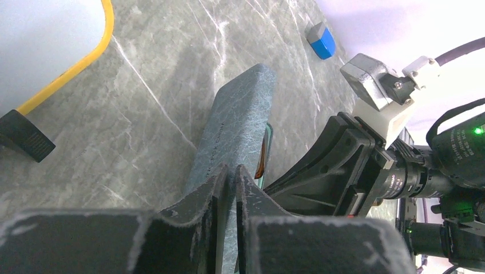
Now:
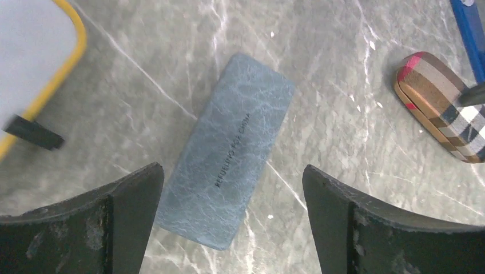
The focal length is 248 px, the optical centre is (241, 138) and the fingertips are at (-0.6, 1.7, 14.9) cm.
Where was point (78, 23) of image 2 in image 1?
[109, 21]
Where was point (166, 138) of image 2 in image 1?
[163, 163]
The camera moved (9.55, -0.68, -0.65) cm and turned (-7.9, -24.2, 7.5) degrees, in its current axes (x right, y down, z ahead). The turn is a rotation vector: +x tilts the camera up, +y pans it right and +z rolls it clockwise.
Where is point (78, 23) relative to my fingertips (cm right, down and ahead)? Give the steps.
Match in image 1: (109, 21)
Lens distortion: small
Without the rotation = (109, 21) rotated by (7.9, 24.2, -7.5) degrees = (205, 6)
Shift in x = 205 - 78 = 127 px
Pixels from centre = 205 - 241 = -36 px
Depth = (focal length * move right - pixels from centre * move ahead) / shift = (248 * 9.55 - (-36) * (-0.65)) / 127 = (2368.4 - 23.4) / 127 = 2345 / 127 = 18.5 cm
Right of the camera: about -12.4 cm
Down from the camera: about -8.7 cm
From the fingertips = (right, down, depth) - fingertips = (-12.4, -8.7, 18.5) - (-0.6, 1.7, 14.9) = (-11.8, -10.4, 3.6) cm
Would the fingertips close on that exact spot? no
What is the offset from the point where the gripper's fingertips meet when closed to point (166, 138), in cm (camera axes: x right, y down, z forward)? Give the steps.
Match in image 1: (163, 163)
Lens distortion: small
Without the rotation = (163, 163) rotated by (7.9, 24.2, -7.5) degrees = (272, 131)
Shift in x = 272 - 166 = 106 px
Pixels from centre = 272 - 241 = 31 px
Depth = (focal length * move right - pixels from centre * move ahead) / shift = (248 * 9.55 - 31 * (-0.65)) / 106 = (2368.4 - (-20.15)) / 106 = 2388.55 / 106 = 22.5 cm
Right of the camera = (x - centre x) * depth / focal length = (166 - 241) * 22.5 / 248 = -6.8 cm
Down from the camera = (y - centre y) * depth / focal length = (138 - 138) * 22.5 / 248 = 0.0 cm
From the fingertips = (right, down, depth) - fingertips = (-6.8, 0.0, 22.5) - (-0.6, 1.7, 14.9) = (-6.2, -1.7, 7.6) cm
Would the fingertips close on that exact spot? no
